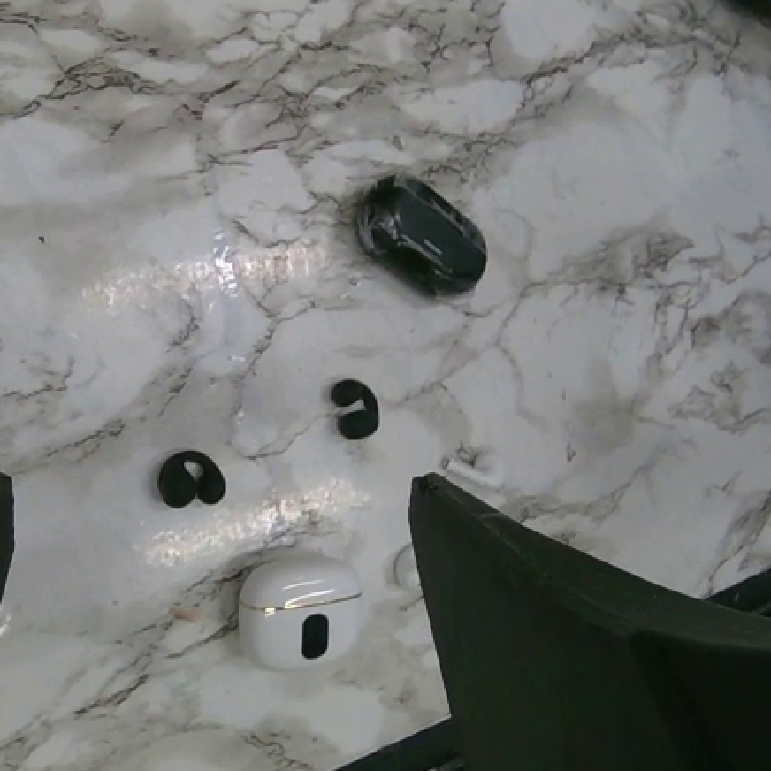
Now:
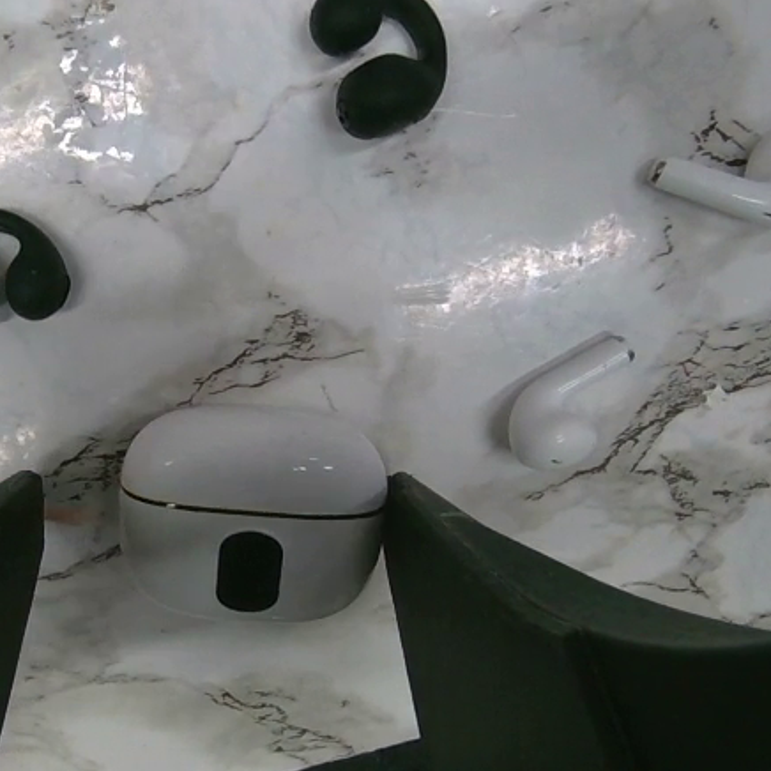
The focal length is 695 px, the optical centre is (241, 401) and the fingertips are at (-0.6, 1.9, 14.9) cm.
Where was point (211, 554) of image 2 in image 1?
[298, 629]
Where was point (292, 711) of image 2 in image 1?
[287, 747]
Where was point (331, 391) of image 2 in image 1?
[323, 550]
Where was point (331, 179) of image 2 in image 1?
[331, 453]
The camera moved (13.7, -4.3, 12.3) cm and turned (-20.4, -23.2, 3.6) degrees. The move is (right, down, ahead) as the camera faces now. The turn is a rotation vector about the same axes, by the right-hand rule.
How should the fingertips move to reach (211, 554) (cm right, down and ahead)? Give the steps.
Same point in image 1: (298, 629)
Lens distortion: small
With the camera's turn undone = (298, 629) rotated by (20.4, 23.2, -3.6) degrees = (608, 369)
Shift in x = 608 - 211 = 397 px
Pixels from centre = 608 - 241 = 367 px
Depth = (focal length * move right - pixels from centre * move ahead) / shift = (695 * 13.7 - 367 * 12.3) / 397 = (9521.5 - 4514.1) / 397 = 5007.4 / 397 = 12.6 cm
Right of the camera = (x - centre x) * depth / focal length = (211 - 241) * 12.6 / 695 = -0.5 cm
Down from the camera = (y - centre y) * depth / focal length = (554 - 401) * 12.6 / 695 = 2.8 cm
Offset = (right, down, depth) - fingertips = (-0.5, 2.8, 12.6) - (-0.6, 1.9, 14.9) = (0.1, 0.9, -2.3) cm
Between the fingers? maybe
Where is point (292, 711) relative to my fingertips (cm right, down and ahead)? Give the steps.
Same point in image 1: (287, 747)
Lens distortion: small
With the camera's turn undone = (287, 747) rotated by (20.4, 23.2, -3.6) degrees = (590, 482)
Shift in x = 590 - 292 = 298 px
Pixels from centre = 590 - 241 = 349 px
Depth = (focal length * move right - pixels from centre * move ahead) / shift = (695 * 13.7 - 349 * 12.3) / 298 = (9521.5 - 4292.7) / 298 = 5228.8 / 298 = 17.5 cm
Right of the camera = (x - centre x) * depth / focal length = (292 - 241) * 17.5 / 695 = 1.3 cm
Down from the camera = (y - centre y) * depth / focal length = (711 - 401) * 17.5 / 695 = 7.8 cm
Offset = (right, down, depth) - fingertips = (1.3, 7.8, 17.5) - (-0.6, 1.9, 14.9) = (1.9, 5.9, 2.6) cm
Between the fingers? no
